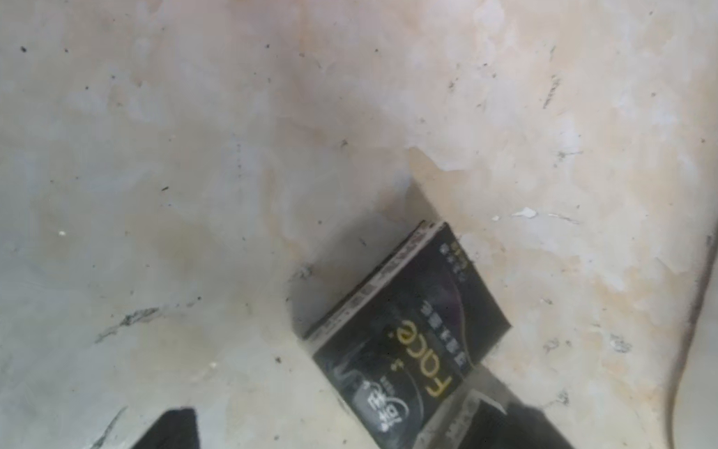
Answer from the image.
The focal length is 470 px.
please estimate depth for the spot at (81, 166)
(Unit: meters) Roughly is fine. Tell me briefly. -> The distance between the lens and the spot at (81, 166) is 0.14 meters.
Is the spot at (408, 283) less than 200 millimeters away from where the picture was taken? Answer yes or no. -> yes
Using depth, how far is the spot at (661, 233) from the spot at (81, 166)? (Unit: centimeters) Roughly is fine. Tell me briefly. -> Straight-line distance, the spot at (661, 233) to the spot at (81, 166): 26 centimeters.
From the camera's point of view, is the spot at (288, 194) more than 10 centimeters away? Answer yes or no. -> yes
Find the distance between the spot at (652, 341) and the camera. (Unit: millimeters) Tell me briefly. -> Measured from the camera, the spot at (652, 341) is 240 millimeters away.
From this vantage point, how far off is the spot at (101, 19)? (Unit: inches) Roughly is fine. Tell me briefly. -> Seen from the camera, the spot at (101, 19) lies at a depth of 5 inches.
